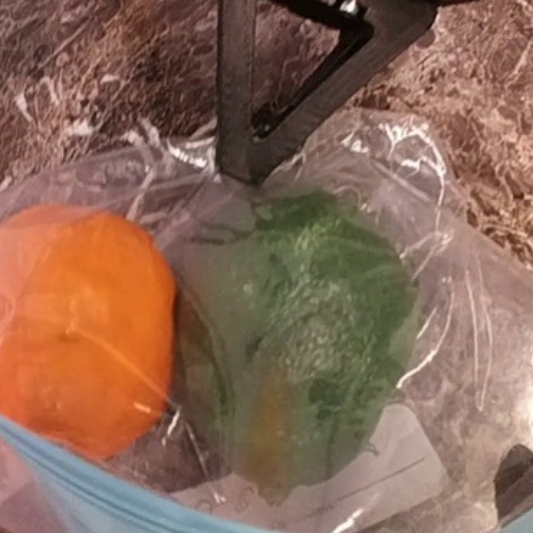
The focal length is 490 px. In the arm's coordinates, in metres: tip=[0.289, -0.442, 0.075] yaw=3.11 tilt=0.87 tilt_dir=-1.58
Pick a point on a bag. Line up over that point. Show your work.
Bag: at (379, 430)
Where the gripper would land: (298, 472)
Error right in the image ≈ 0.027 m
Error up in the image ≈ 0.013 m
Image right, in the arm's axes = (cos(yaw), sin(yaw)) = (cos(3.11), sin(3.11)) = (-1.000, 0.032)
Image up, in the arm's axes = (-sin(yaw), cos(yaw)) = (-0.032, -1.000)
Move = error right × image right + error up × image up = 0.027 × (-1.000, 0.032) + 0.013 × (-0.032, -1.000) = (-0.027, -0.012) m
Goal = tip + move = (0.289, -0.442) + (-0.027, -0.012) = (0.262, -0.454) m
Distance to move = √((-0.027)² + (-0.012)²) = 0.030 m
Already lined up (within 0.02 m)? 0.030 ≥ 0.02, so no
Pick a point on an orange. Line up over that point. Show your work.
Orange: at (61, 322)
Where the gripper would land: (298, 472)
Error right in the image ≈ -0.064 m
Error up in the image ≈ 0.039 m
Image right, in the arm's axes = (cos(yaw), sin(yaw)) = (cos(3.11), sin(3.11)) = (-1.000, 0.032)
Image up, in the arm's axes = (-sin(yaw), cos(yaw)) = (-0.032, -1.000)
Move = error right × image right + error up × image up = -0.064 × (-1.000, 0.032) + 0.039 × (-0.032, -1.000) = (0.063, -0.041) m
Goal = tip + move = (0.289, -0.442) + (0.063, -0.041) = (0.352, -0.483) m
Distance to move = √(0.063² + (-0.041)²) = 0.075 m
Already lined up (within 0.02 m)? 0.075 ≥ 0.02, so no
